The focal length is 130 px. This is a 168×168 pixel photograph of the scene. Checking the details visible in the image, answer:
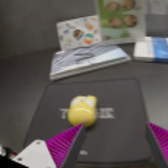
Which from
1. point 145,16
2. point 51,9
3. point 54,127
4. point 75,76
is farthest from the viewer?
point 51,9

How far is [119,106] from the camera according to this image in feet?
1.002

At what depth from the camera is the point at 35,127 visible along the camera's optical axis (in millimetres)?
303

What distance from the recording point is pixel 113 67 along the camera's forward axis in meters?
0.447

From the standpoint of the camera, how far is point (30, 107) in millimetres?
368

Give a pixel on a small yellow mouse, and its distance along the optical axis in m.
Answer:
[84, 108], 0.269 m

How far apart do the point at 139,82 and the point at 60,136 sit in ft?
1.007

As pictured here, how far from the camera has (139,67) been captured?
0.416m

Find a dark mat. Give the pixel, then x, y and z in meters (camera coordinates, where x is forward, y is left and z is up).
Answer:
[103, 106], at (0.318, -0.046, -0.055)

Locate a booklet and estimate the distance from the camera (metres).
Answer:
(89, 60), 0.489 metres

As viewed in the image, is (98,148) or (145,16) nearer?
(98,148)

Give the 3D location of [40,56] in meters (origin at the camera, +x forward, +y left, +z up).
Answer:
(0.667, 0.248, 0.146)

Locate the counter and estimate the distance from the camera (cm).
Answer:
(8, 73), 59.6 cm

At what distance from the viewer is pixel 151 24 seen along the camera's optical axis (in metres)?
0.546

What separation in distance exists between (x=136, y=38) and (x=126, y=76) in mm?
270

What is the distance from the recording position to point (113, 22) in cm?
52.2

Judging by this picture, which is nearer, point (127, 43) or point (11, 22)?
point (127, 43)

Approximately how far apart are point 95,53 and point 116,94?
255 mm

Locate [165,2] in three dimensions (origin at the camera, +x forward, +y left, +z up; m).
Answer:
(0.446, -0.390, 0.418)

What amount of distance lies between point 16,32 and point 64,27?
1.209ft

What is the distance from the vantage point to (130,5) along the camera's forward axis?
451 mm
